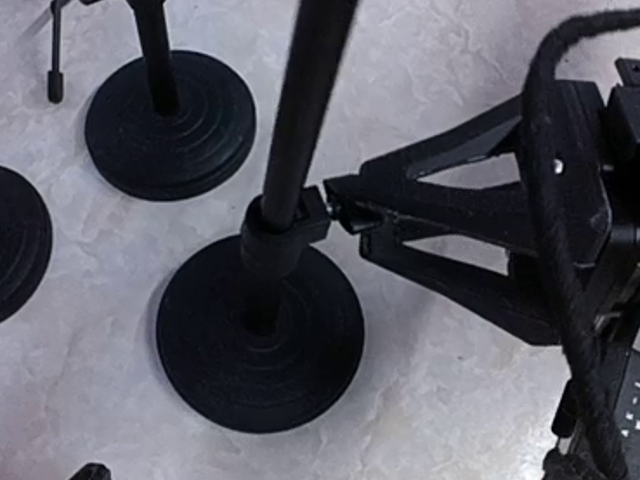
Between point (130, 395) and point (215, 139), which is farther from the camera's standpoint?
point (215, 139)

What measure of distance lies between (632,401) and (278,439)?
0.200 metres

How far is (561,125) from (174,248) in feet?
0.793

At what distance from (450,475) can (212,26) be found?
0.343 metres

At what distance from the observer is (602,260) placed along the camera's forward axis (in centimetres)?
17.3

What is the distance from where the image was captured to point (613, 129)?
0.174 m

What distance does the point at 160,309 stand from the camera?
1.068ft

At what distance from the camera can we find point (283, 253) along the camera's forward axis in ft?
0.710

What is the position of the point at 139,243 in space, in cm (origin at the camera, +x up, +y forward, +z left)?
(-0.3, 35.4, 10.7)

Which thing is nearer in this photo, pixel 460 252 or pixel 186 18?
pixel 460 252

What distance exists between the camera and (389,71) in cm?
42.4

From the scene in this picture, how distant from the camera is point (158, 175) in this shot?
0.359 metres

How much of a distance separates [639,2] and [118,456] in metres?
0.560

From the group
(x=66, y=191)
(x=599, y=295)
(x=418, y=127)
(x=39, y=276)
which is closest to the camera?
(x=599, y=295)

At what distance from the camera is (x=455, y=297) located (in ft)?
0.707

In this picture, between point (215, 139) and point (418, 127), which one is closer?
point (215, 139)

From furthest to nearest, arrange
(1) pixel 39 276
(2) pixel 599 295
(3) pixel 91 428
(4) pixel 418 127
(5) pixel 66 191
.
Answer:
(4) pixel 418 127 > (5) pixel 66 191 > (1) pixel 39 276 > (3) pixel 91 428 > (2) pixel 599 295

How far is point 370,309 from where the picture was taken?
1.144 feet

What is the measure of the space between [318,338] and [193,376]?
0.069 metres

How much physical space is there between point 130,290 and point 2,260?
79mm

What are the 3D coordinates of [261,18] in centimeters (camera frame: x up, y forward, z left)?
(16.6, 43.7, 4.5)

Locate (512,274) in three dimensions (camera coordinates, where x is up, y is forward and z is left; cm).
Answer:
(-1.3, 21.8, -7.1)

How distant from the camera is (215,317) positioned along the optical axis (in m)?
0.323
